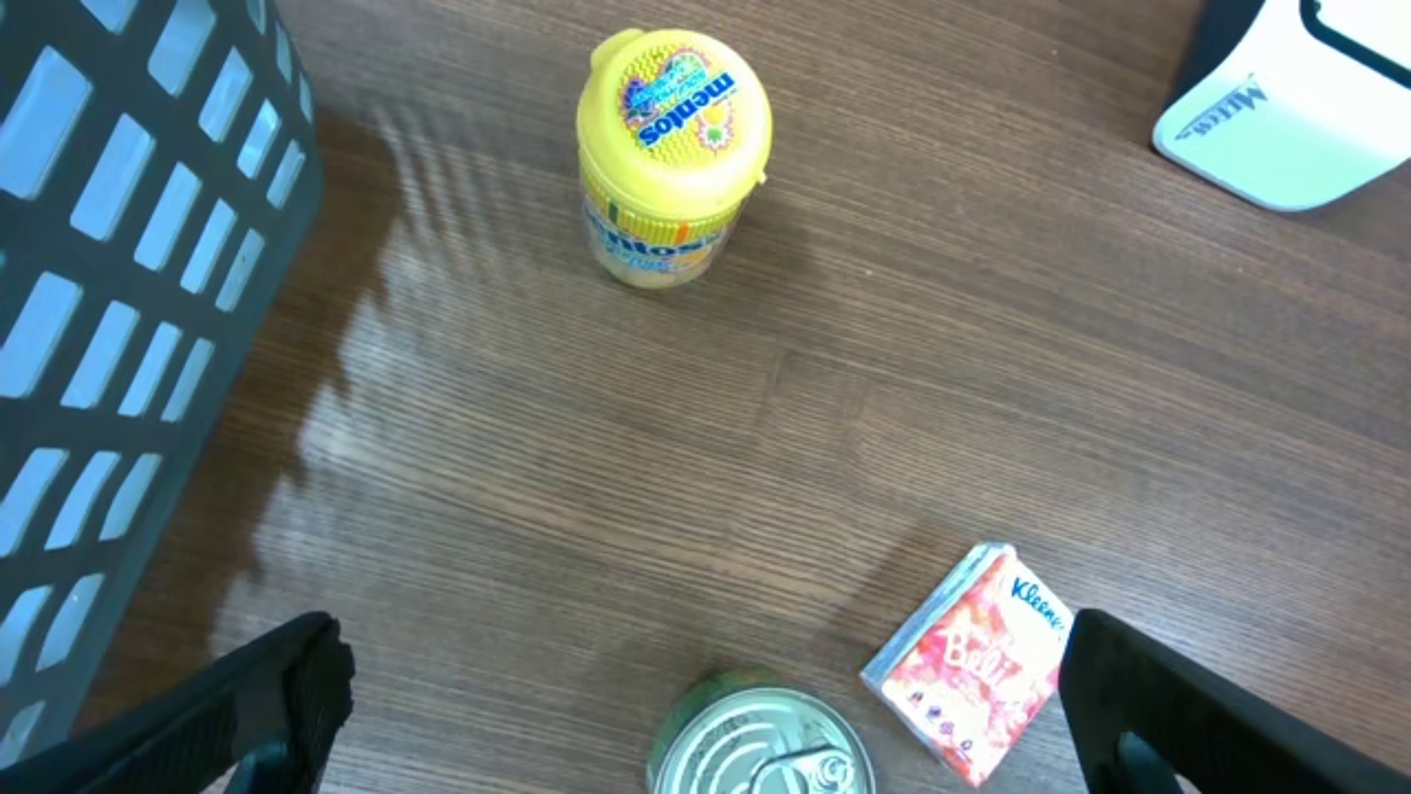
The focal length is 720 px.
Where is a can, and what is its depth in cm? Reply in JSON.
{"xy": [673, 102], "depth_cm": 19.9}
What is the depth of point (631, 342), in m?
0.283
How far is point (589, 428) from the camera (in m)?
0.276
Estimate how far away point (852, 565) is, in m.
0.283
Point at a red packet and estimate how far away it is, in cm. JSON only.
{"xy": [962, 671], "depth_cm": 25.2}
